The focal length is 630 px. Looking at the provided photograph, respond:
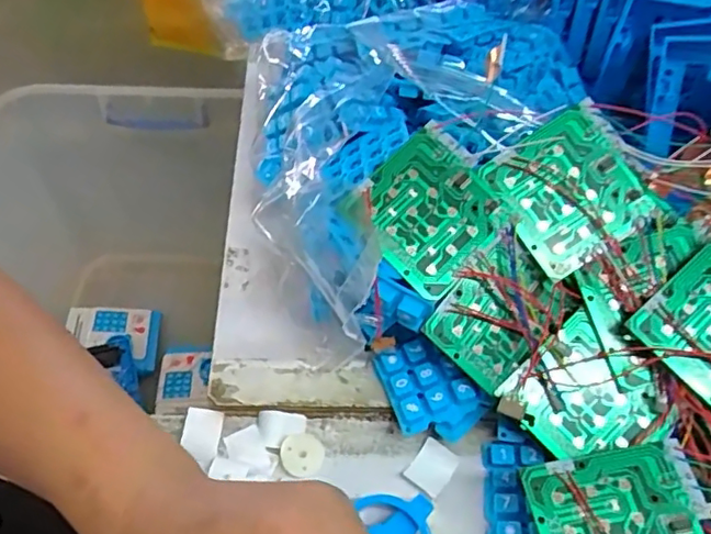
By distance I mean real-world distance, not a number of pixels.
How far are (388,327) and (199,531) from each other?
0.525 ft

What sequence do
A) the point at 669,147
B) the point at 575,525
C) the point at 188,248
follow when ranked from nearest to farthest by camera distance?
the point at 575,525
the point at 669,147
the point at 188,248

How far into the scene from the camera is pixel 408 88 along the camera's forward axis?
40.5 cm

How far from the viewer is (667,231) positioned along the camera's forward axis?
34.1 cm

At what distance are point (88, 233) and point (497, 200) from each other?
110.9 cm

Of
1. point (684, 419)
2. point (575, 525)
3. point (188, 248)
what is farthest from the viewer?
point (188, 248)

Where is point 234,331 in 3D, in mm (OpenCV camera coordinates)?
(-72, 38, 375)

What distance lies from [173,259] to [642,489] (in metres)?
1.10

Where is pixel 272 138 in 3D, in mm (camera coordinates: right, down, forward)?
(-55, -84, 416)

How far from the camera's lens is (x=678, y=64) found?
0.39 m

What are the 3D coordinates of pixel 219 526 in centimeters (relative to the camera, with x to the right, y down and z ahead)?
(-4.7, 9.0, 21.8)

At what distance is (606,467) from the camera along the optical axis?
296mm

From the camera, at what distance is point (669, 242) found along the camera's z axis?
341 mm

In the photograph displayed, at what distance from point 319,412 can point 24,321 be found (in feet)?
0.53

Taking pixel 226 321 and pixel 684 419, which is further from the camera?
pixel 226 321

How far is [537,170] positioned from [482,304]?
78 millimetres

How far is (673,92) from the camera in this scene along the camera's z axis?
39.5cm

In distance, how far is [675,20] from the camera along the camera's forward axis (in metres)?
0.40

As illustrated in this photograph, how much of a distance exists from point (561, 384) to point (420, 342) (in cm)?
7.4

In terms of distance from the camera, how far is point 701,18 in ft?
1.27

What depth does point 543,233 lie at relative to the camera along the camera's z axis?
0.34 metres

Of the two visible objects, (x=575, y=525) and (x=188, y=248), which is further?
(x=188, y=248)
